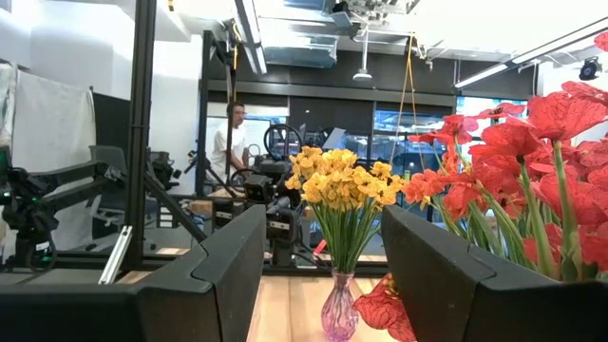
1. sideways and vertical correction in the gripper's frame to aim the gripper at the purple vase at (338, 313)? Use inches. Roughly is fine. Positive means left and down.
-2, 13
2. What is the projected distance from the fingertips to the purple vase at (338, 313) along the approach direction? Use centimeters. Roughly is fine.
28
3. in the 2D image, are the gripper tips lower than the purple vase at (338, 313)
no
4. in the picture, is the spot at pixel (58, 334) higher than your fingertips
no
